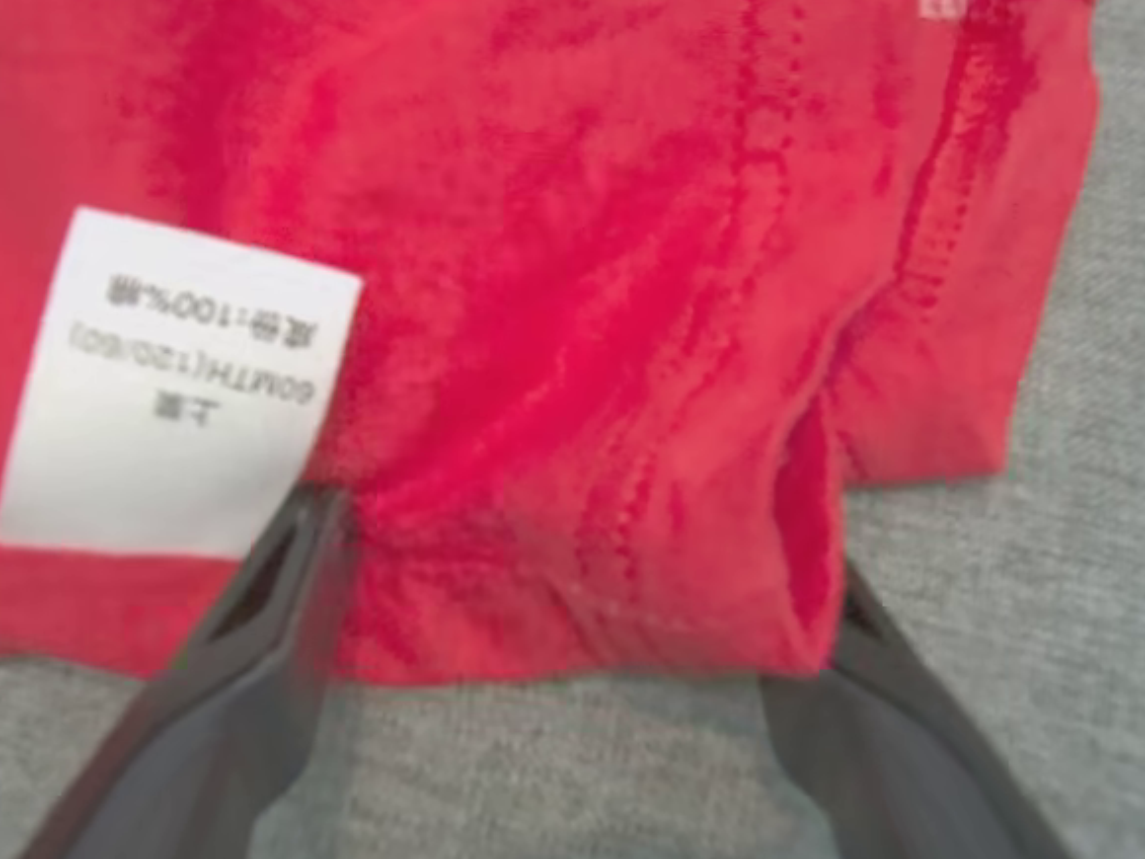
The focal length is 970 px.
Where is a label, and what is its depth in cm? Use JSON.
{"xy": [192, 326], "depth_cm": 8.9}
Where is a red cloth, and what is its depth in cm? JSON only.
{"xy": [559, 20], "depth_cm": 9.9}
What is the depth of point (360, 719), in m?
0.100
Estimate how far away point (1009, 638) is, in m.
0.097
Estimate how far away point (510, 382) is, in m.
0.098
